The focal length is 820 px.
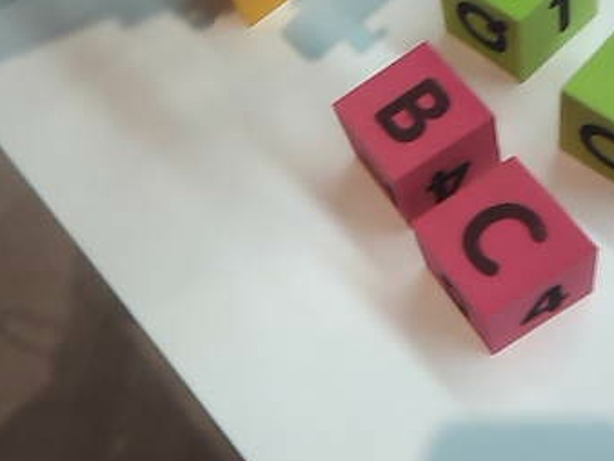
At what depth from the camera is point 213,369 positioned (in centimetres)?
38.9

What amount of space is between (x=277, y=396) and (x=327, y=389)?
2.4 cm

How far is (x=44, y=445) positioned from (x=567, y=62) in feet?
3.543

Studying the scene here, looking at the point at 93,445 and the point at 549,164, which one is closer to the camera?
the point at 549,164

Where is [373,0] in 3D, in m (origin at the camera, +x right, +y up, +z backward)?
(0.036, 0.124, -0.449)

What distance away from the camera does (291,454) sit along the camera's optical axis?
0.364m

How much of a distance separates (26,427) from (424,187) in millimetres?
1082

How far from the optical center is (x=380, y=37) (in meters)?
0.439

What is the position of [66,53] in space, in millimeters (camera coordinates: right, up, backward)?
(-145, 107, -494)

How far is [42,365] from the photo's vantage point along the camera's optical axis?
51.52 inches

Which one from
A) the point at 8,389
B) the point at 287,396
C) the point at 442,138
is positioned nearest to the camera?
the point at 442,138

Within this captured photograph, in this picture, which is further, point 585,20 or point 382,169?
point 585,20

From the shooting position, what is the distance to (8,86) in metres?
0.497

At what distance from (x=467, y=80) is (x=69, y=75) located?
23.3 centimetres

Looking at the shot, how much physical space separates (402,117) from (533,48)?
7.8 cm

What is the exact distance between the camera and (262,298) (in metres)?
0.397

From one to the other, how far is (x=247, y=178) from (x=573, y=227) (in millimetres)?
171

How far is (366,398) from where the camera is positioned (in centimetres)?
36.5

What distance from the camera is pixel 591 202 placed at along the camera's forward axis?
1.227 feet

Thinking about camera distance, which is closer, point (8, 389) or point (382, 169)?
point (382, 169)

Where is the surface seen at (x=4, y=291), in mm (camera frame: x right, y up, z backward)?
(-516, -104, -1388)

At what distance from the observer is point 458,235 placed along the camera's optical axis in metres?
0.331

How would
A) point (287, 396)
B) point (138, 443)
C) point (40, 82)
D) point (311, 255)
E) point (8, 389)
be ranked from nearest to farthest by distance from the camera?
1. point (287, 396)
2. point (311, 255)
3. point (40, 82)
4. point (138, 443)
5. point (8, 389)
